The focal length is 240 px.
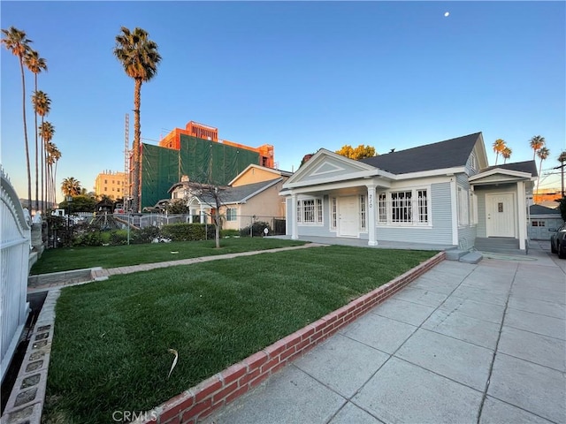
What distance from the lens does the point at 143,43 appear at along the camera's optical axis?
58.9 feet

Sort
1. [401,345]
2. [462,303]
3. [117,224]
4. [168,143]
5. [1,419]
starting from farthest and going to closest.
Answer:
[168,143] → [117,224] → [462,303] → [401,345] → [1,419]

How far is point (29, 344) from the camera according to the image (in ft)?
7.50

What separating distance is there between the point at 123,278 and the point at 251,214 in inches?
559

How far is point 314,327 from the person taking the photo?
287cm

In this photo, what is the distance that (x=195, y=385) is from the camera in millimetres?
1844

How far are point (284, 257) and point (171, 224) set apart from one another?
856 centimetres

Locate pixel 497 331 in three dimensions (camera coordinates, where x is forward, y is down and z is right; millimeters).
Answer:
(3246, 1626, 2910)

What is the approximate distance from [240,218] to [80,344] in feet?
53.3

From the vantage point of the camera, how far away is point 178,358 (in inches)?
83.4

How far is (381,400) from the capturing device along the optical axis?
6.55 feet

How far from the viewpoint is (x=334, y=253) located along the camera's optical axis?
765 centimetres

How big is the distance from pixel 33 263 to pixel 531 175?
55.7ft

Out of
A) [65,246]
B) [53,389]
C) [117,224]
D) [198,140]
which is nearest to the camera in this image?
[53,389]

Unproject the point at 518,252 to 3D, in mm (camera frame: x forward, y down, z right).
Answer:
(9812, 1651, 9668)

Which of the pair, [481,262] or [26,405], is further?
[481,262]

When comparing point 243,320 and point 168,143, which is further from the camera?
point 168,143

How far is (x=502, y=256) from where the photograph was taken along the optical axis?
900cm

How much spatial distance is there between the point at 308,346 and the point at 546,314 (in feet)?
13.5

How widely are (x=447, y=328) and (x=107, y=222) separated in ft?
67.2

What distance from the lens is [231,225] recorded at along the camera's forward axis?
1919 cm

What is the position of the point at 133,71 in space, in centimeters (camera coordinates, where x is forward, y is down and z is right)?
(1778, -1049, -1108)
